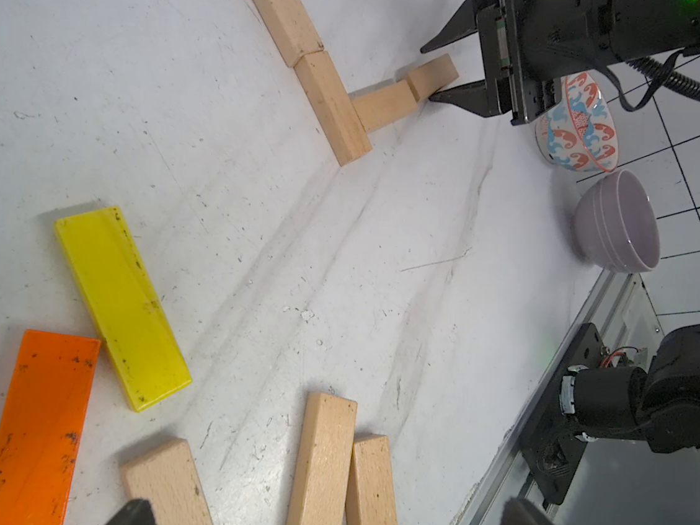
Out of the spot at pixel (x=662, y=199) and the purple bowl located at (x=618, y=222), the one further from the camera is the spot at pixel (x=662, y=199).
In this image, the depth of the patterned bowl located at (x=579, y=126) is roughly 51.8 centimetres.
The image puts the spot at pixel (x=281, y=270) at a depth of 26.1 centimetres.
When the spot at pixel (x=116, y=388) and the spot at pixel (x=501, y=481) are compared by camera distance, the farther is the spot at pixel (x=501, y=481).
